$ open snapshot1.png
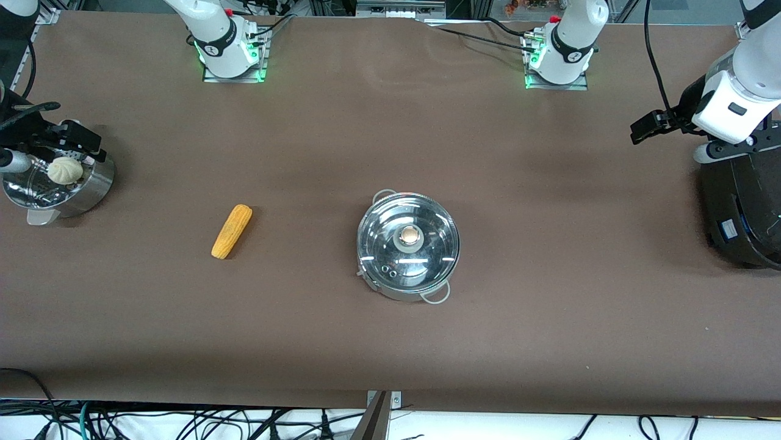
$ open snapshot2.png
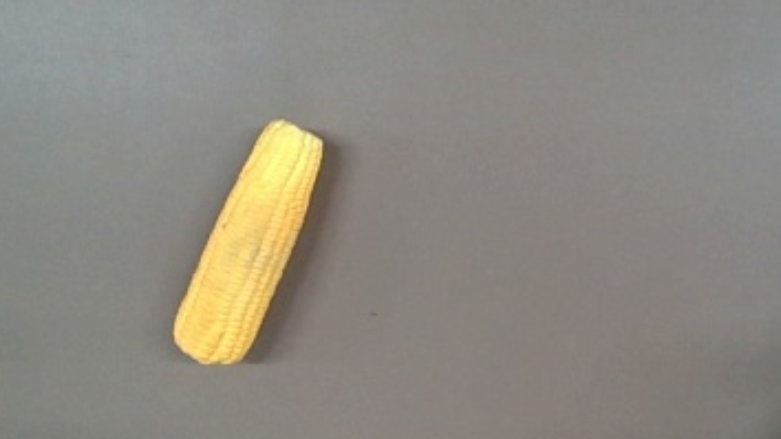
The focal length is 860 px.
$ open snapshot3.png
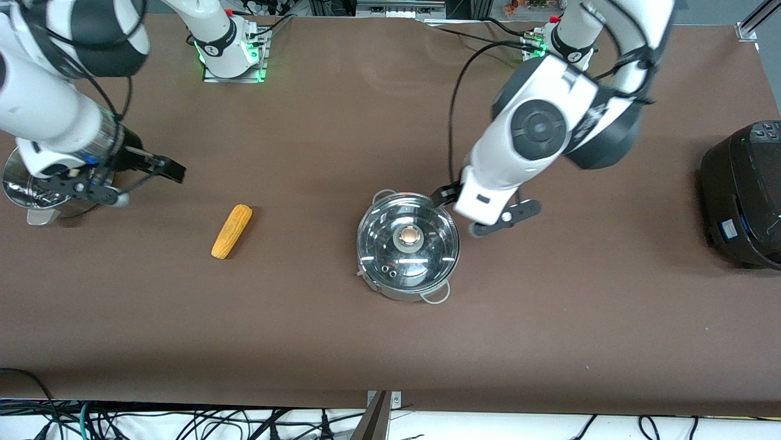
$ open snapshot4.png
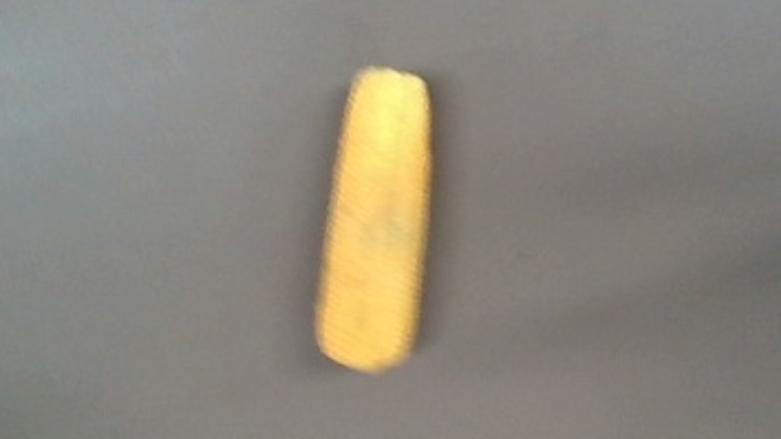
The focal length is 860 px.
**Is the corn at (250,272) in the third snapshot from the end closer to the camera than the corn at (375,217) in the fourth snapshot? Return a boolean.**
false

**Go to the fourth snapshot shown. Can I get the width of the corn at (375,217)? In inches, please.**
2.1

